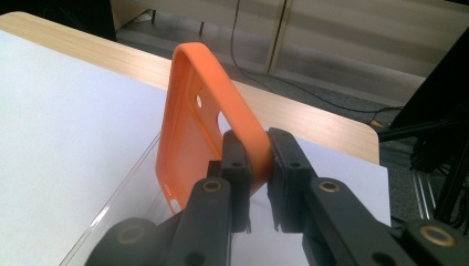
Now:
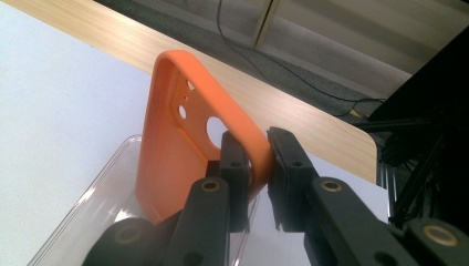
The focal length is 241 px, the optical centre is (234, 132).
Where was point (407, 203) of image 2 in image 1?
[447, 210]
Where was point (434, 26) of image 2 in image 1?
[440, 29]
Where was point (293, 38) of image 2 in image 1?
[304, 60]
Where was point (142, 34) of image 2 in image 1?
[167, 66]
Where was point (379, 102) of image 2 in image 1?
[399, 109]
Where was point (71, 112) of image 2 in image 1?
[119, 124]
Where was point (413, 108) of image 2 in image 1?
[434, 110]
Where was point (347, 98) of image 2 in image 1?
[366, 109]
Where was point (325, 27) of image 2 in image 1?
[333, 45]
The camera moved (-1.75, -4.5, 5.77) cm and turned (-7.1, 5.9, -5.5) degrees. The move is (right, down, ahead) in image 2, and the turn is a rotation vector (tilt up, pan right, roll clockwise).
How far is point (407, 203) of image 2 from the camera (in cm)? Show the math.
Match in image 1: (447, 210)
Lens distortion: small
Without the rotation = (447, 210) rotated by (7.1, -5.9, 5.5) degrees = (394, 190)
Parallax in x = 394 − 407 = -13 px
Pixels from centre = 394 − 234 = 160 px
Depth = (focal length × move right − pixels from centre × move ahead) / parallax = (241 × (-1.75) − 160 × 5.77) / (-13) = (-421.75 − 923.2) / (-13) = -1344.95 / (-13) = 103.5 cm
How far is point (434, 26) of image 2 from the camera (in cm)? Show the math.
Match in image 1: (440, 29)
Lens distortion: small
Without the rotation = (440, 29) rotated by (7.1, -5.9, 5.5) degrees = (420, 21)
Parallax in x = 420 − 434 = -14 px
Pixels from centre = 420 − 234 = 186 px
Depth = (focal length × move right − pixels from centre × move ahead) / parallax = (241 × (-1.75) − 186 × 5.77) / (-14) = (-421.75 − 1073.22) / (-14) = -1494.97 / (-14) = 106.8 cm
